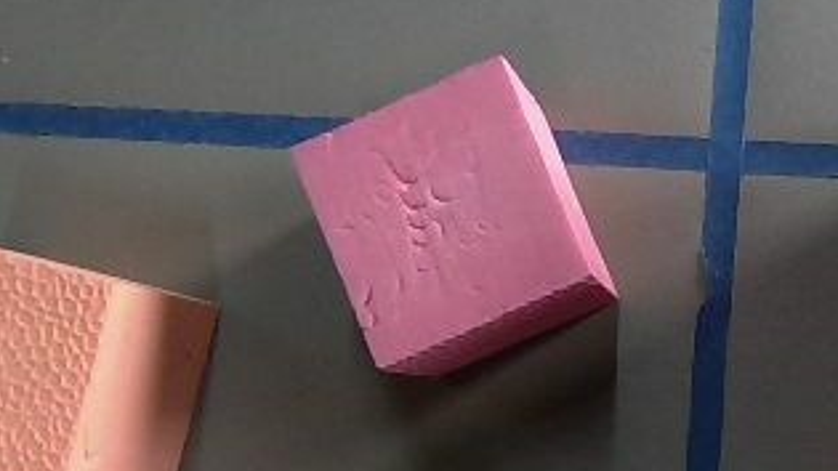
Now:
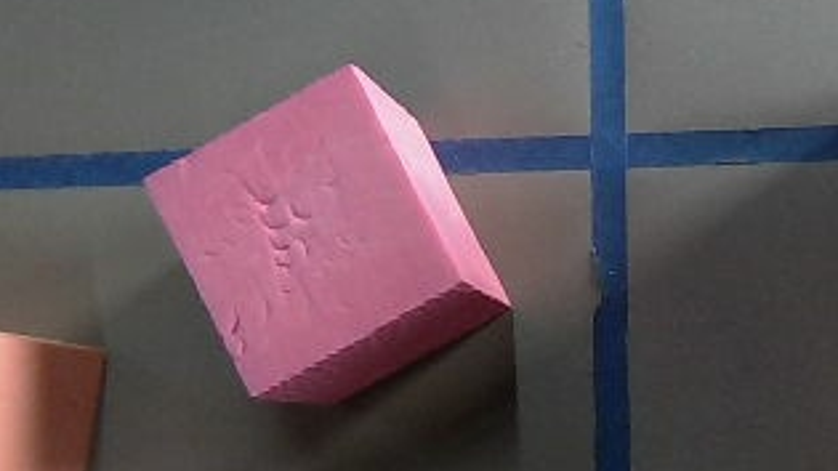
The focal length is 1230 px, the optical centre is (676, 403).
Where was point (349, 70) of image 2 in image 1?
[499, 62]
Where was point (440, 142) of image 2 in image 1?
[562, 131]
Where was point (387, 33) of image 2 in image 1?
[519, 20]
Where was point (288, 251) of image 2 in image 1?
[425, 231]
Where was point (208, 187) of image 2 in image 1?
[353, 162]
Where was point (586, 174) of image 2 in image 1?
[701, 175]
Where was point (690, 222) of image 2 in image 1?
[799, 231]
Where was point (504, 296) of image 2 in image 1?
[613, 287]
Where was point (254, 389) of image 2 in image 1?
[380, 361]
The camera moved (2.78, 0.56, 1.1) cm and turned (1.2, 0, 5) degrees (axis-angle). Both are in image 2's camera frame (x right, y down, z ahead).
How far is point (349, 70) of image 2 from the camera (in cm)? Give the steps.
Match in image 1: (499, 62)
Lens distortion: small
Without the rotation = (499, 62) rotated by (-1.2, 0, -5) degrees = (472, 106)
Parallax in x = 472 - 349 = 123 px
Pixels from centre = 472 - 676 = -204 px
Depth = (focal length * move right - pixels from centre * move ahead) / parallax = (1230 * 2.78 - (-204) * 1.1) / 123 = (3419.4 - (-224.4)) / 123 = 3643.8 / 123 = 29.6 cm
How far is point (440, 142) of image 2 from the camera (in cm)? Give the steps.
Match in image 1: (562, 131)
Lens distortion: small
Without the rotation = (562, 131) rotated by (-1.2, 0, -5) degrees = (540, 169)
Parallax in x = 540 - 440 = 100 px
Pixels from centre = 540 - 676 = -136 px
Depth = (focal length * move right - pixels from centre * move ahead) / parallax = (1230 * 2.78 - (-136) * 1.1) / 100 = (3419.4 - (-149.6)) / 100 = 3569 / 100 = 35.7 cm
